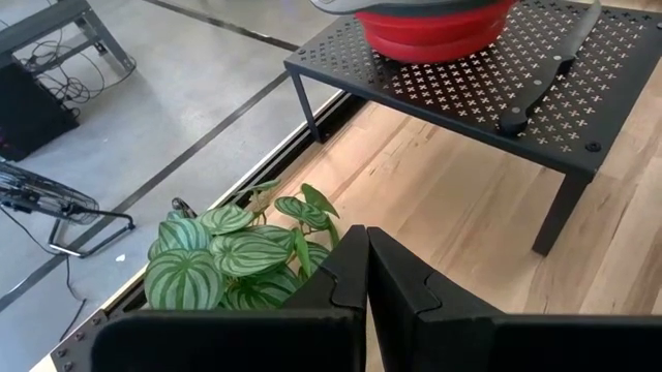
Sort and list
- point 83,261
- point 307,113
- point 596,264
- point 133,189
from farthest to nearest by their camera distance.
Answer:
point 133,189
point 83,261
point 307,113
point 596,264

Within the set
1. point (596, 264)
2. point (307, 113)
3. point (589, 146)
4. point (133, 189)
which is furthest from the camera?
point (133, 189)

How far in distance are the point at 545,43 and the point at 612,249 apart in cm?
20.9

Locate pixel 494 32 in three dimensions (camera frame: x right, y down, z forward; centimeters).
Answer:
(14.7, -14.2, 30.1)

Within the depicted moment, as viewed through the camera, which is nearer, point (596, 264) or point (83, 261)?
point (596, 264)

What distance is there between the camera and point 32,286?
153.4 cm

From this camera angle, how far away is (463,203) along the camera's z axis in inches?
15.12

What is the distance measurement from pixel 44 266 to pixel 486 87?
2053 millimetres

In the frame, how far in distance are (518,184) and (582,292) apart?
129mm

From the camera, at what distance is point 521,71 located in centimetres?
29.6

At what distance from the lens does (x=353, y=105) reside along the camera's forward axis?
0.518 m

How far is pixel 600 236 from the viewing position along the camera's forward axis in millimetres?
332

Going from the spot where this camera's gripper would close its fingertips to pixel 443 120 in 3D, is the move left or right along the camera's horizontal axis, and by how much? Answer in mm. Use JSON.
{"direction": "right", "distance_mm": 83}

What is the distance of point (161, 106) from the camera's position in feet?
7.401

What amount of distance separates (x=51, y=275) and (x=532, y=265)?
197.5cm

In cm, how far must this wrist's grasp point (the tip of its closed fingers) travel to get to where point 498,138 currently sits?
19.8

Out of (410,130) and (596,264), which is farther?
(410,130)

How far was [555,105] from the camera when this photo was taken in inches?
10.50

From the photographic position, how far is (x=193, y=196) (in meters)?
1.676

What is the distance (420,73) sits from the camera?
1.059ft

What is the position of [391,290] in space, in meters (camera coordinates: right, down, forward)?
(0.013, 0.022, 0.072)

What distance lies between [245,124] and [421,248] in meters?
1.758

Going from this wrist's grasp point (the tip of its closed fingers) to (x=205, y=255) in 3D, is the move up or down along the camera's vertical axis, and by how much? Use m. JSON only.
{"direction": "down", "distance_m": 0.029}

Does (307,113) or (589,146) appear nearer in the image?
(589,146)

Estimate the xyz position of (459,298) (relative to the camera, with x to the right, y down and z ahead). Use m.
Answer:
(0.023, 0.020, 0.062)

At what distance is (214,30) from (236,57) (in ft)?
1.901

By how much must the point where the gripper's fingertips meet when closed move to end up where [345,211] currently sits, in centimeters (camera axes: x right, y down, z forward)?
(0.5, 0.9, 30.0)
